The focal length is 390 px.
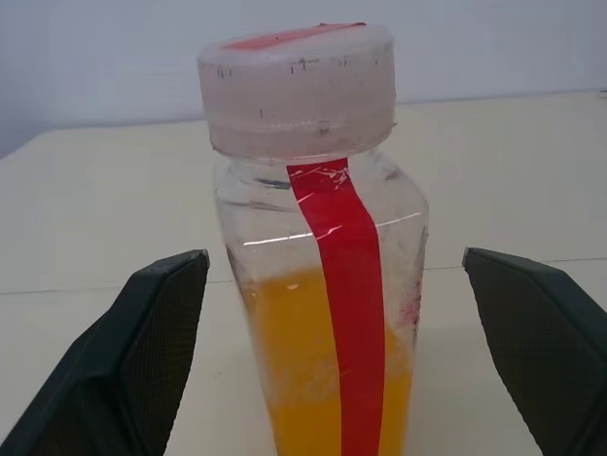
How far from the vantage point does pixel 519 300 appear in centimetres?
7.7

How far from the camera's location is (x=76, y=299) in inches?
10.86

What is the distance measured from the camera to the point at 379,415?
0.10 m

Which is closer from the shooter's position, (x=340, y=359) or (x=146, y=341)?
(x=146, y=341)

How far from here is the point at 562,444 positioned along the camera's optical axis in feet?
0.21

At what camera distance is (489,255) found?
0.09 metres

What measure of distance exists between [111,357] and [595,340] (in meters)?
0.07

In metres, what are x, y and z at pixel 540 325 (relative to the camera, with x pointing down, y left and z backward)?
(0.018, -0.043, -0.070)

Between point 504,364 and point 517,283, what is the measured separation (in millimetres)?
19

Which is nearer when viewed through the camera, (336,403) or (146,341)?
(146,341)

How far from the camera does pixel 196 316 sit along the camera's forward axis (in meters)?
0.09

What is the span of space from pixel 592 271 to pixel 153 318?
0.27 m

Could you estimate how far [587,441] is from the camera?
2.38 inches

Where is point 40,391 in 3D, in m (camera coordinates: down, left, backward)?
(0.024, 0.039, -0.057)

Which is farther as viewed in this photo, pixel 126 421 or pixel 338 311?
pixel 338 311

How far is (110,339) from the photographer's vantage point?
0.199 ft

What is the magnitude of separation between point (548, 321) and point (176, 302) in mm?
70

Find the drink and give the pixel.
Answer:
[304,363]
